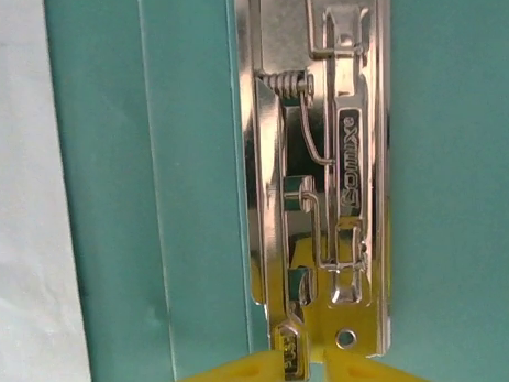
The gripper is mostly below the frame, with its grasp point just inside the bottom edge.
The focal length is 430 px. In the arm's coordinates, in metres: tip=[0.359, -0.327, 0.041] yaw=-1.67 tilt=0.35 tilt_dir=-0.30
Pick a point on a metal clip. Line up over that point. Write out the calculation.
Metal clip: at (318, 155)
Spot straight below the gripper: (299, 354)
Error right in the image ≈ 0.004 m
Error up in the image ≈ 0.047 m
Image right, in the arm's axes = (cos(yaw), sin(yaw)) = (cos(-1.67), sin(-1.67)) = (-0.099, -0.995)
Image up, in the arm's axes = (-sin(yaw), cos(yaw)) = (0.995, -0.099)
Move = error right · image right + error up · image up = 0.004 · (-0.099, -0.995) + 0.047 · (0.995, -0.099) = (0.046, -0.009) m
New position = tip + move = (0.359, -0.327) + (0.046, -0.009) = (0.405, -0.336) m
Distance to move = √(0.046² + (-0.009)²) = 0.047 m
Already lined up (within 0.02 m)? 0.047 ≥ 0.02, so no
